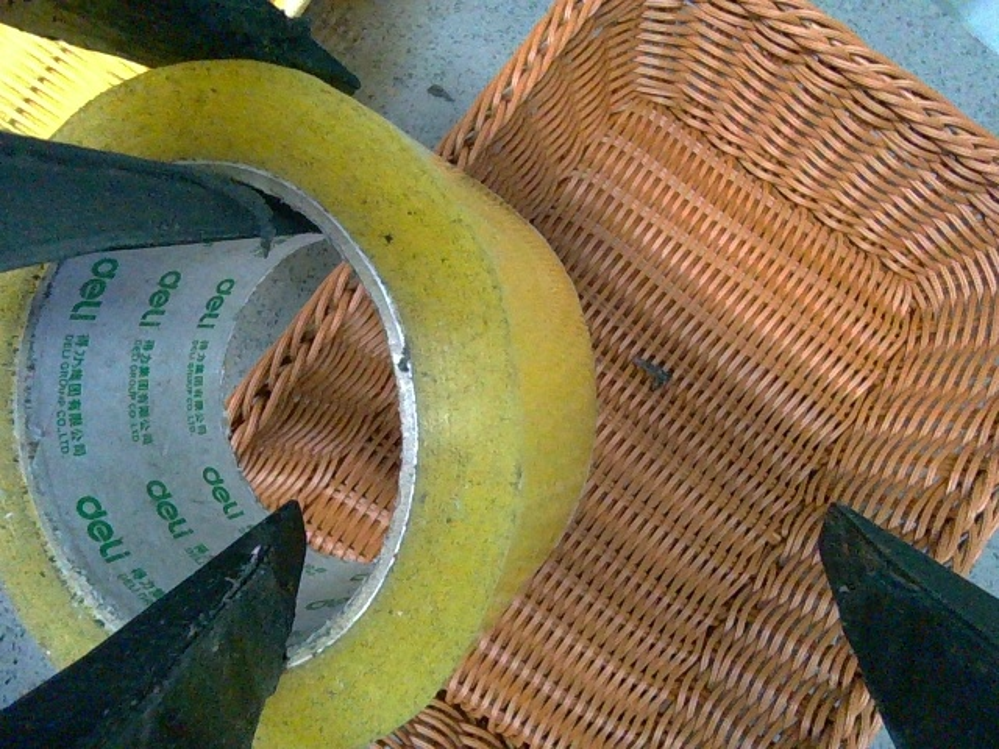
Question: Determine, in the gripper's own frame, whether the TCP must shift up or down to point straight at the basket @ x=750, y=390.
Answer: Move down.

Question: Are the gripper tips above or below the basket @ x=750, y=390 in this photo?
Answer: In the photo, the gripper tips are below the basket @ x=750, y=390.

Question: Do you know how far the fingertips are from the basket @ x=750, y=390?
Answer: Something like 199 millimeters.

